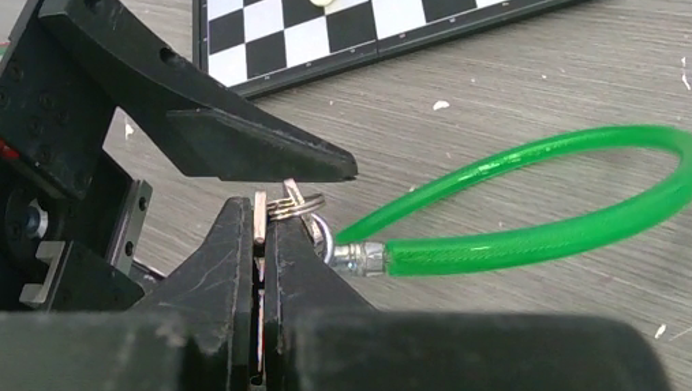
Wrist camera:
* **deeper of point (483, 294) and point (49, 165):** Point (483, 294).
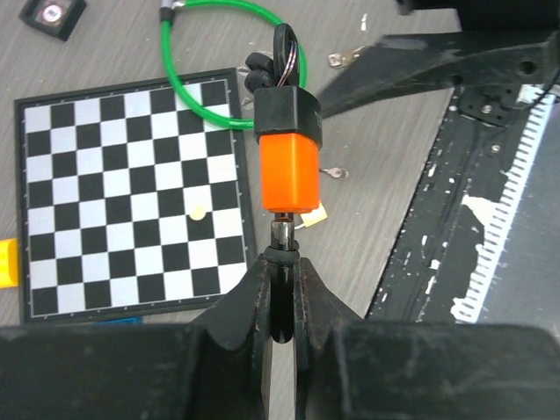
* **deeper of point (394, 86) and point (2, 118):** Point (2, 118).
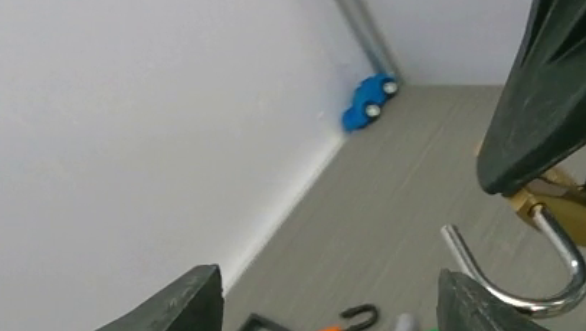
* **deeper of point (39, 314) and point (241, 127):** Point (241, 127).
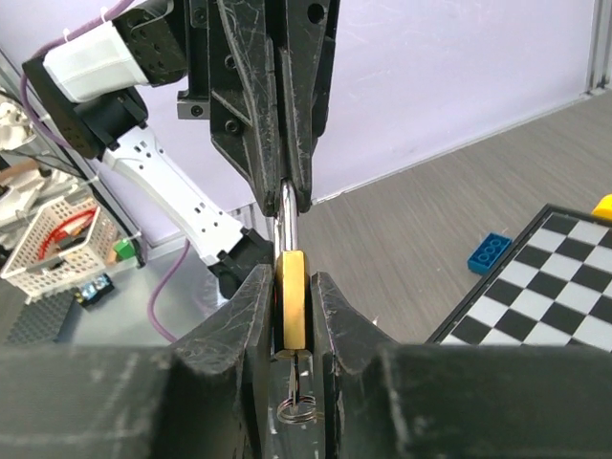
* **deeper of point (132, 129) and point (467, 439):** Point (132, 129).
